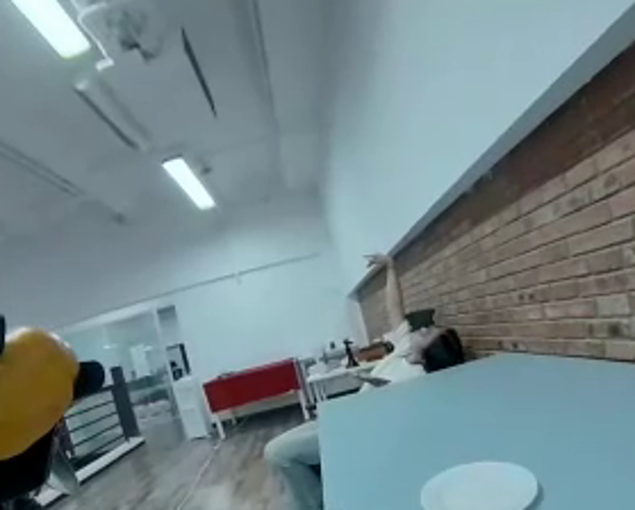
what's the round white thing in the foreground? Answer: it's a plate.
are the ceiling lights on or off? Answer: the ceiling lights are on.
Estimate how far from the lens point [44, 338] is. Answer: 0.6 feet
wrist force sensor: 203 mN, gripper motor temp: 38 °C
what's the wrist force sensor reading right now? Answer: 203 mN
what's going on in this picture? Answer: it's a tilted view of a big indoor room with a person sitting by a table and reaching one arm up near a brick wall.
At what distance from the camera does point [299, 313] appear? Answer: 14.7 feet
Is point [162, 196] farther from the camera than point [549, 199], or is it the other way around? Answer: Point [162, 196]
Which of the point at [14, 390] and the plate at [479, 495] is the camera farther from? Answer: The plate
